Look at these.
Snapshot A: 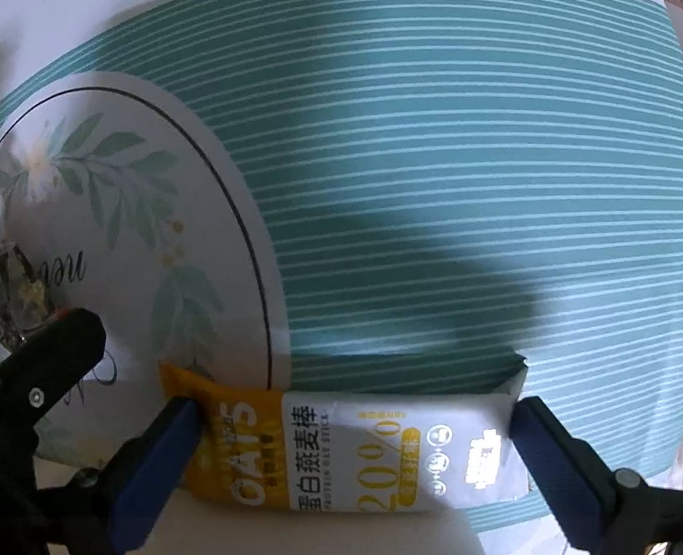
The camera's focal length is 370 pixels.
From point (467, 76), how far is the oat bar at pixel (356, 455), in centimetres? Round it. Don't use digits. Twelve centimetres.
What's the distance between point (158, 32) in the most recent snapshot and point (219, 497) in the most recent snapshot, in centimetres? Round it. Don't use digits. Seventeen centimetres.
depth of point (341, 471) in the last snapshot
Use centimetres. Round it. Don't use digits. Ten centimetres.
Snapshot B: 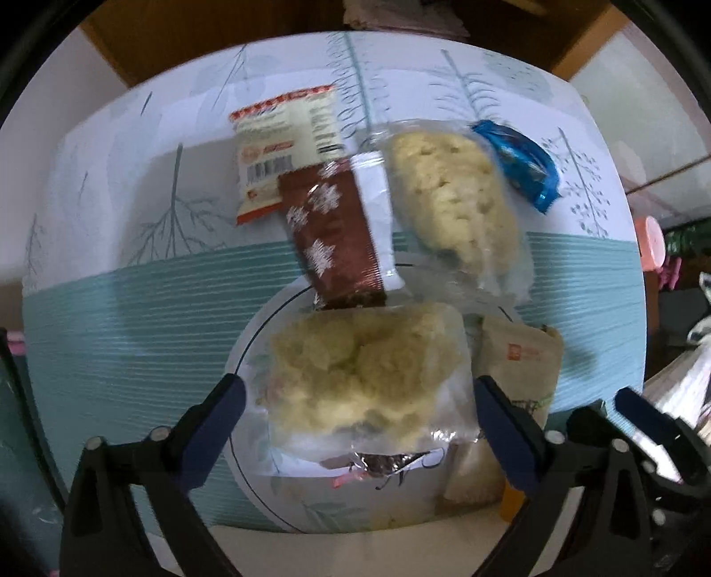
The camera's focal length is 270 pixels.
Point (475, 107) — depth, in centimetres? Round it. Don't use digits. Fifteen centimetres.
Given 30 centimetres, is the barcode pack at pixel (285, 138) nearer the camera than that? Yes.
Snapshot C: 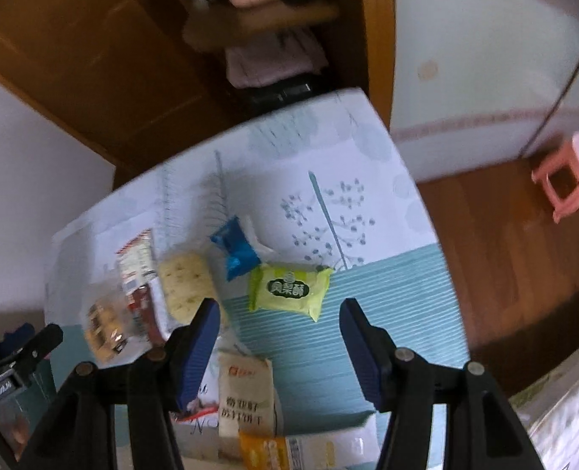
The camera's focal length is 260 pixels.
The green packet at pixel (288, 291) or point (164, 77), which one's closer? The green packet at pixel (288, 291).
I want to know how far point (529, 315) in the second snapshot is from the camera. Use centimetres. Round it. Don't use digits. Fifteen centimetres.
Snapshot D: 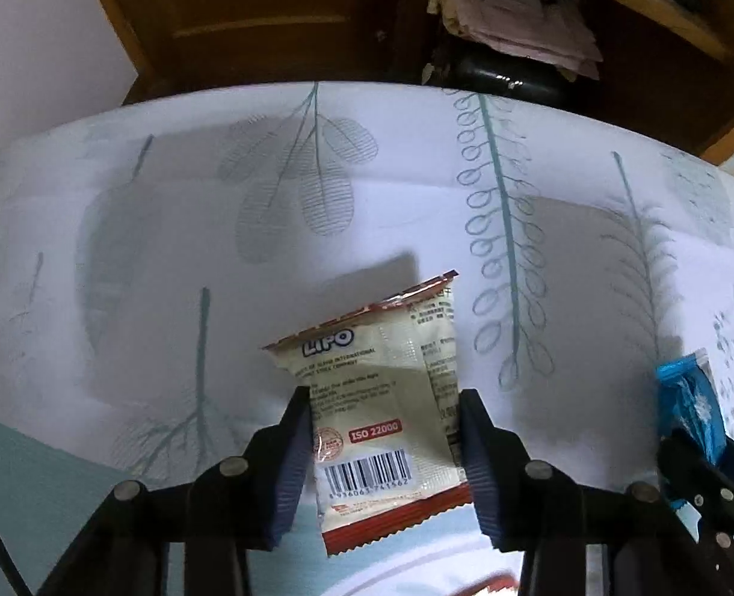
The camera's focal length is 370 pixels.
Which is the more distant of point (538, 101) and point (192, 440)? Point (538, 101).
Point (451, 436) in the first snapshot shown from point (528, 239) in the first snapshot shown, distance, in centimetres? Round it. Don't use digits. Seven centimetres.
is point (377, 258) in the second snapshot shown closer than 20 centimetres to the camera Yes.
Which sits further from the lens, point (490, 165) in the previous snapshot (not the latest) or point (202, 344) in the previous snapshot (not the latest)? Point (490, 165) in the previous snapshot (not the latest).
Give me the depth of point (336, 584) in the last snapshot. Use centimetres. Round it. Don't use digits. Twelve centimetres.
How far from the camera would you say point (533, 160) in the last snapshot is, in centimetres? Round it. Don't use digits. Seventeen centimetres.
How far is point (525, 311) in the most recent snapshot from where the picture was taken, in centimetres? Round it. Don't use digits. Fifteen centimetres.
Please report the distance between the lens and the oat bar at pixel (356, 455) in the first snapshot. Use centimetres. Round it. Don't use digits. Ten centimetres.
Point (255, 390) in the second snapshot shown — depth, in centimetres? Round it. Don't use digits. Thirteen centimetres.
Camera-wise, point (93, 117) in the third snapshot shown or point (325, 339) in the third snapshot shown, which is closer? Point (325, 339) in the third snapshot shown.
